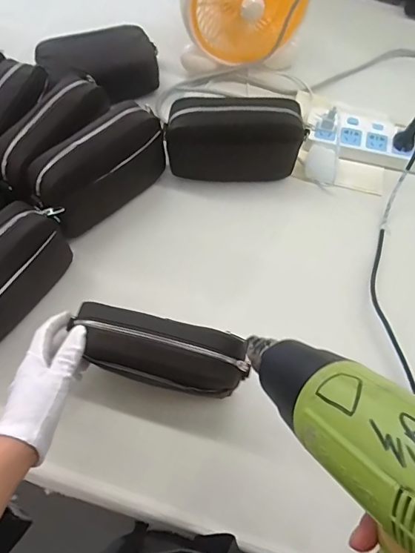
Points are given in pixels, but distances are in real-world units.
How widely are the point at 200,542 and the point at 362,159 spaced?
56.6 centimetres

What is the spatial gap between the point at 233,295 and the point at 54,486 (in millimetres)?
339

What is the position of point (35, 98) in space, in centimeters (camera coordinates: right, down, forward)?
(-23.6, -24.3, 56.6)

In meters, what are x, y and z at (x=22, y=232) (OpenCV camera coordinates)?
(-0.214, -0.051, 0.479)

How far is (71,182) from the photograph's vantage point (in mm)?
523

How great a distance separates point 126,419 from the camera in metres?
0.545

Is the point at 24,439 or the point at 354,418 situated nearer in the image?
the point at 354,418

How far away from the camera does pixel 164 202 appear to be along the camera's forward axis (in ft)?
2.112

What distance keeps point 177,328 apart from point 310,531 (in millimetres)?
273

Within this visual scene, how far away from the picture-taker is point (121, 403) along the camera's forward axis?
1.783ft

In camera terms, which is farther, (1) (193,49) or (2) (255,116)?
(1) (193,49)

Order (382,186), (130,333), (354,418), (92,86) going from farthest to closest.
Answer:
(382,186) → (92,86) → (130,333) → (354,418)

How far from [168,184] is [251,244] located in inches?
6.35

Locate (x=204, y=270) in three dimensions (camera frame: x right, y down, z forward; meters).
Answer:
(-0.004, -0.010, 0.627)

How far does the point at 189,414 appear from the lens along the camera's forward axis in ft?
1.818

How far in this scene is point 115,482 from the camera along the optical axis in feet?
1.728

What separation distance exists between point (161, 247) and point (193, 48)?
36.7 cm

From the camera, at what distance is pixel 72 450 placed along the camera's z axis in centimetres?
52.0

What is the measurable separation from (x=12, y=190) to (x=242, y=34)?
474mm

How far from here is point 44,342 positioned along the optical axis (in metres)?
0.429

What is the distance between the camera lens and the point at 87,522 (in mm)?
706

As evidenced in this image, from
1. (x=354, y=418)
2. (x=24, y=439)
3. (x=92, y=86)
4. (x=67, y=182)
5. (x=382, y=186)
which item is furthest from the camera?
(x=382, y=186)

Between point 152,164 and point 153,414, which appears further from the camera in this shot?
point 152,164
